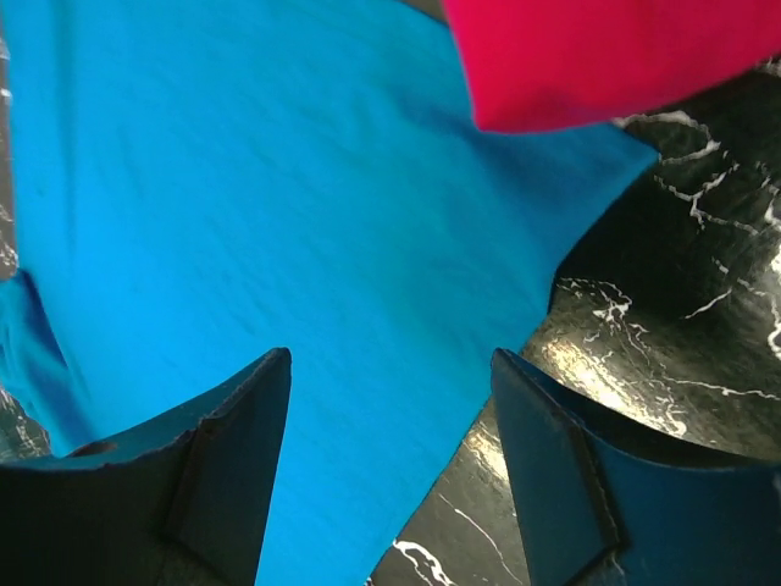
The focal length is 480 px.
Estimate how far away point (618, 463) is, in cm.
6.6
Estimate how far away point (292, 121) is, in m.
0.229
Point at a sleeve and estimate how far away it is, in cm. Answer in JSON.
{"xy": [549, 64], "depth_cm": 11.4}
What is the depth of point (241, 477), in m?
0.101
